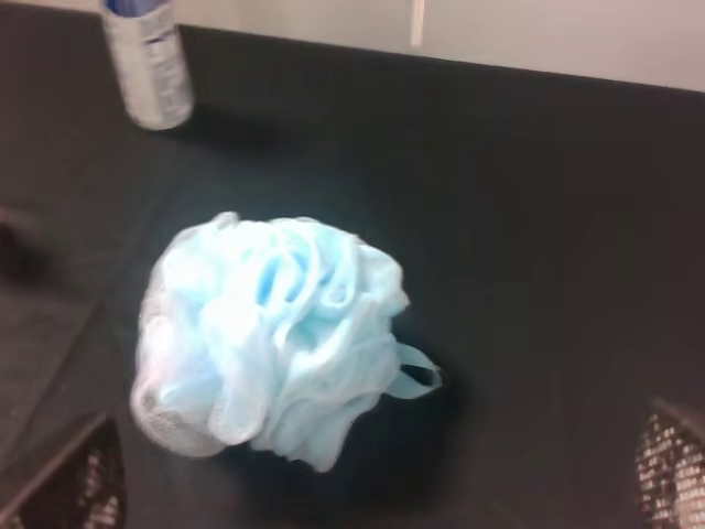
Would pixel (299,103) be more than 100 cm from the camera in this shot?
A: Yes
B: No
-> B
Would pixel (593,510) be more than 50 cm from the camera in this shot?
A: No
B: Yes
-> A
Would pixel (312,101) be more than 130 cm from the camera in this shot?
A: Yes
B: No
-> B
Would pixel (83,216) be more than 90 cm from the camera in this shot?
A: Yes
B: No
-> B
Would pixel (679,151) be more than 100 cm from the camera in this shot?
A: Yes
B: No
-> B
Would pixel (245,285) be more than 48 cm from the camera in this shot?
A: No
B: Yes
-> A
